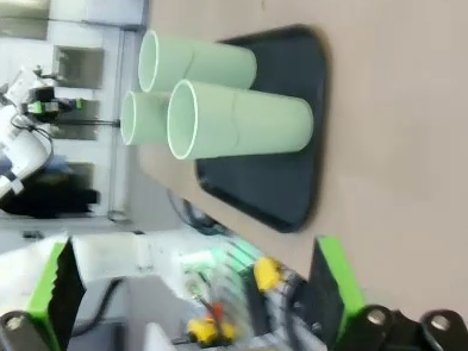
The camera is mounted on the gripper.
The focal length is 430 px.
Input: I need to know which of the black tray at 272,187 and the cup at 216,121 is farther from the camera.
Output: the black tray
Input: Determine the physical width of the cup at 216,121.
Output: 7.1 cm
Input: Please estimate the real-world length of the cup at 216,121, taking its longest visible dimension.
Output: 17.4 cm
